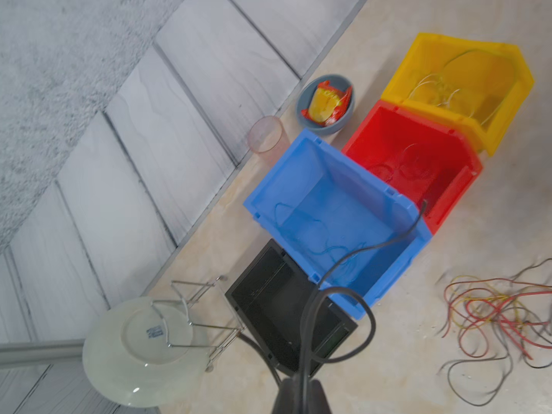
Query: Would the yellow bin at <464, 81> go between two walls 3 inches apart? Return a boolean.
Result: False
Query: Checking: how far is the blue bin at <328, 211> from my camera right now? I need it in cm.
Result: 46.6 centimetres
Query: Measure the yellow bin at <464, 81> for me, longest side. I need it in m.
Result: 0.180 metres
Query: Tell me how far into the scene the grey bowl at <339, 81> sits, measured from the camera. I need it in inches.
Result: 19.1 inches
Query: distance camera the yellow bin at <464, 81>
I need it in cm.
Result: 40.5 centimetres
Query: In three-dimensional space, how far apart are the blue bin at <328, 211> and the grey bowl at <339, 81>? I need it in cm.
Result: 23.3 centimetres
